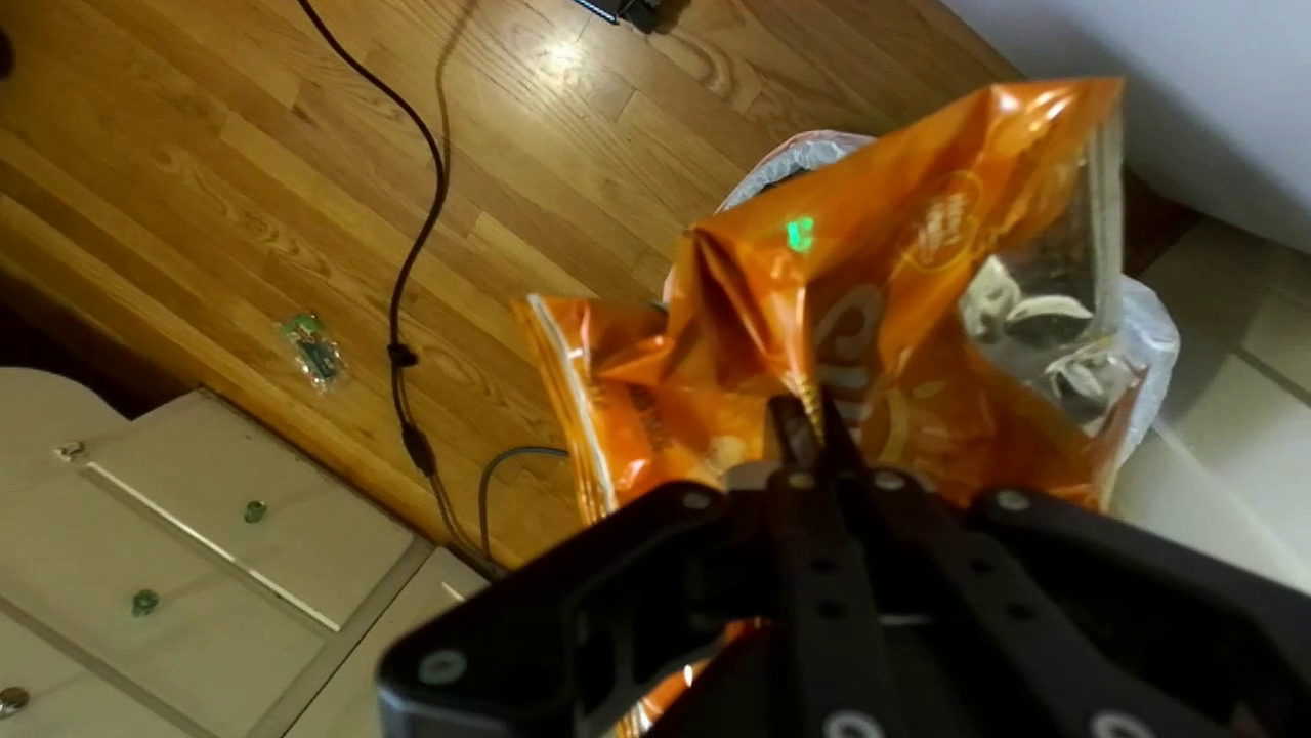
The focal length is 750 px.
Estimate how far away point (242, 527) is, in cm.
120.6
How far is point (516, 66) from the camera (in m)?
1.054
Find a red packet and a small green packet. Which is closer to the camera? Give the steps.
Red packet: pixel (902, 297), depth ≈ 15.0 cm
Small green packet: pixel (312, 351), depth ≈ 130.9 cm
Compare the depths: 15.0 < 130.9
Answer: red packet
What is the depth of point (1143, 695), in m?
0.073
